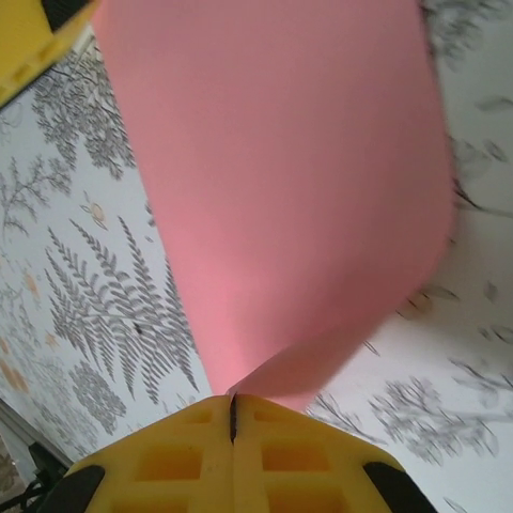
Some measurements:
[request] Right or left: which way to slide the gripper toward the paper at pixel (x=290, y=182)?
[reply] right
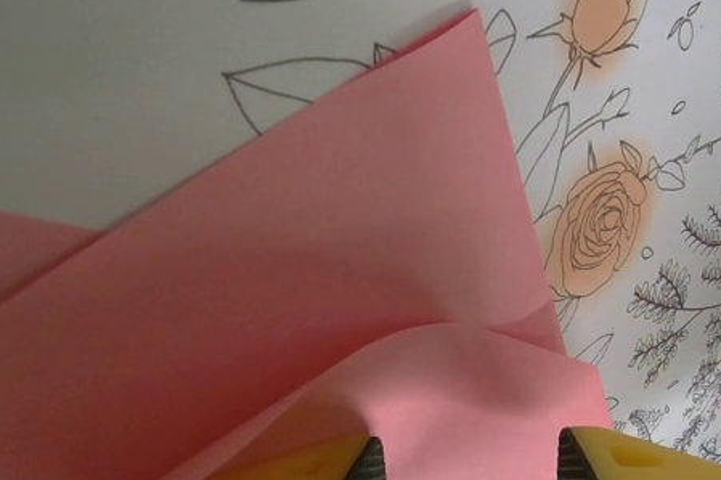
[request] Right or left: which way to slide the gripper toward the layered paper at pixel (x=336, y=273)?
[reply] left
